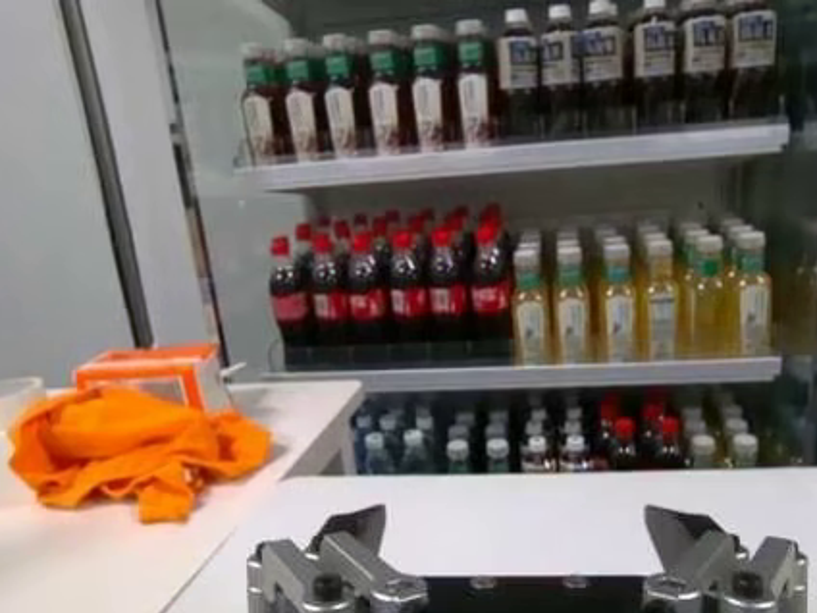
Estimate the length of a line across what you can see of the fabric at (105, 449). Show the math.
Real size ~ 23.7 cm
Edges: (8, 434), (250, 473)
Apparent size = sqrt((250 - 8)**2 + (473 - 434)**2) = 245 px
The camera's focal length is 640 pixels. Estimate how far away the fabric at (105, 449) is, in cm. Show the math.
Distance = focal length * real size / apparent size = 640 * 23.7 / 245 = 61.9 cm
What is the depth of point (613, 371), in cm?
104.6
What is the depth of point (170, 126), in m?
0.951
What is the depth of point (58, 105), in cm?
161.8
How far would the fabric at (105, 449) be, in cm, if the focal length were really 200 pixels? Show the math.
Distance = focal length * real size / apparent size = 200 * 23.7 / 245 = 19.3 cm
